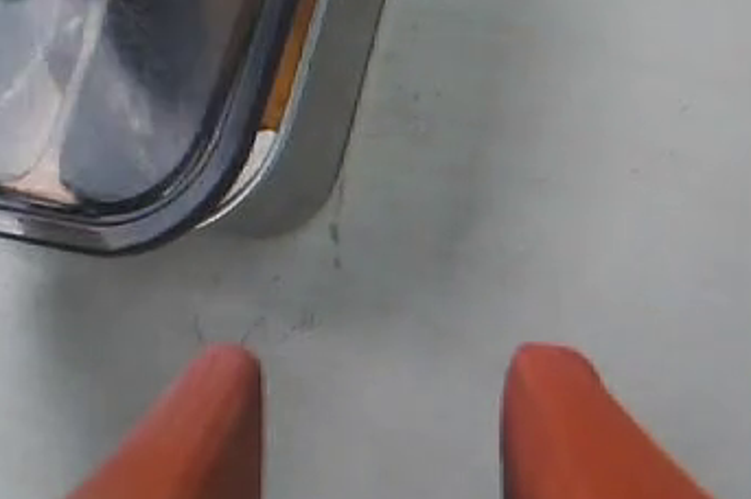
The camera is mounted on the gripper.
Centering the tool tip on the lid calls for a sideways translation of 111 mm left.
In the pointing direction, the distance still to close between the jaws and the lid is 214 mm.
